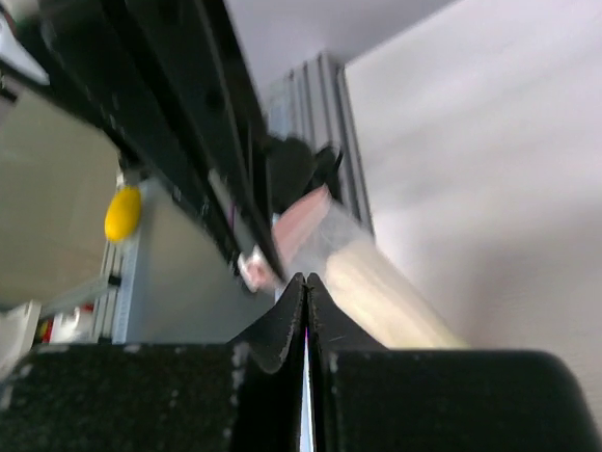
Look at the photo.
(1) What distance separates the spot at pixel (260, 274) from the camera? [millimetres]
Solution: 181 millimetres.
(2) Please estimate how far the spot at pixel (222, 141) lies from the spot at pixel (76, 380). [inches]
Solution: 5.8 inches.
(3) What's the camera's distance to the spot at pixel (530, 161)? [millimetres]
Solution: 440 millimetres.
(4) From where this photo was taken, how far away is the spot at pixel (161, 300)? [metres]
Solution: 0.722 metres.
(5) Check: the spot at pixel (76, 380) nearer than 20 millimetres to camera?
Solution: No.
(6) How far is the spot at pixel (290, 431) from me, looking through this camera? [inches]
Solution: 2.4 inches.
